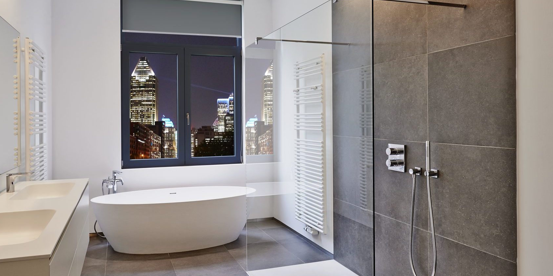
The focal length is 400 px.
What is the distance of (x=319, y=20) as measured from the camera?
234cm

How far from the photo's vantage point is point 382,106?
9.77 feet

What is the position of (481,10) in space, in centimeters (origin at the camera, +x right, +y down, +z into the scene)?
(110, -69, 225)

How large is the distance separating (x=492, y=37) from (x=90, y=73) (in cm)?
408

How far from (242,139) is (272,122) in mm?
2490

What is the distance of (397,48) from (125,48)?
11.0 ft

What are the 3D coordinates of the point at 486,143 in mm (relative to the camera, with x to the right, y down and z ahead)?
(1122, 24, 2264)

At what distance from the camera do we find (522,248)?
6.84 feet

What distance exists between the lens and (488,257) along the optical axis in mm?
2271

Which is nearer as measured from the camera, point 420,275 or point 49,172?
point 420,275

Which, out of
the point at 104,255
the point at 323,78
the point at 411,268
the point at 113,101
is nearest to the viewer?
the point at 323,78

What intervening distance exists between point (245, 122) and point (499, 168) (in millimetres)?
1825

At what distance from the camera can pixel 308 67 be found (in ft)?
8.30

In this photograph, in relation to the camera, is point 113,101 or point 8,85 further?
point 113,101

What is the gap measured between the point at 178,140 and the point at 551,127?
4.01 metres

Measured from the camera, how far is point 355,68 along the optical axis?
2.11 metres

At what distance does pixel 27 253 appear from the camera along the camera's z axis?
1.42 metres

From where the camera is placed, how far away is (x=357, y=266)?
2231mm

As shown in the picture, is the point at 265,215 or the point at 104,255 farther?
the point at 104,255

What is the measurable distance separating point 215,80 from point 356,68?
386cm

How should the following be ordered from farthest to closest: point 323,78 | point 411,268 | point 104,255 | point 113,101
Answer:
point 113,101, point 104,255, point 411,268, point 323,78

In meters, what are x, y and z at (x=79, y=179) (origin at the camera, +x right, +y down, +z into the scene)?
(-1.65, 0.35, 3.24)

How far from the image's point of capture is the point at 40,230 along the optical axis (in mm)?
2108
